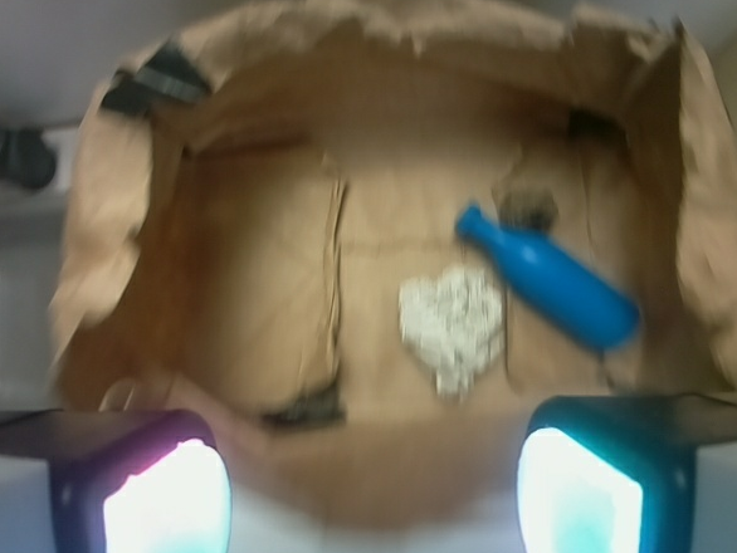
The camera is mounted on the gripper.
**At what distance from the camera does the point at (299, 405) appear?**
around 234 mm

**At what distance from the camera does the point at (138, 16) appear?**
around 211 mm

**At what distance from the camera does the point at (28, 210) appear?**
around 271 mm

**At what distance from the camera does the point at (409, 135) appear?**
around 253 mm

